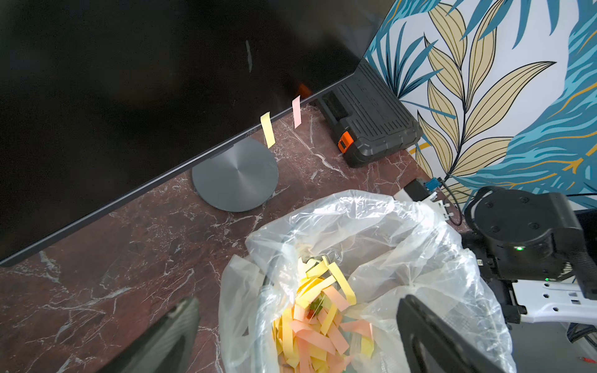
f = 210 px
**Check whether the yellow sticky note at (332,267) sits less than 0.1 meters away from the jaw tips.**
No

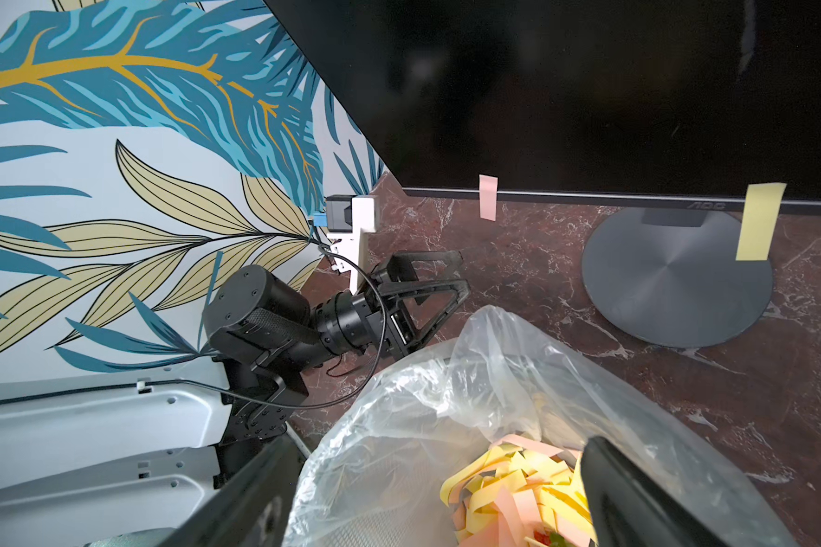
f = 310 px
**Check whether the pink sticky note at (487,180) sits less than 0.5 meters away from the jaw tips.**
Yes

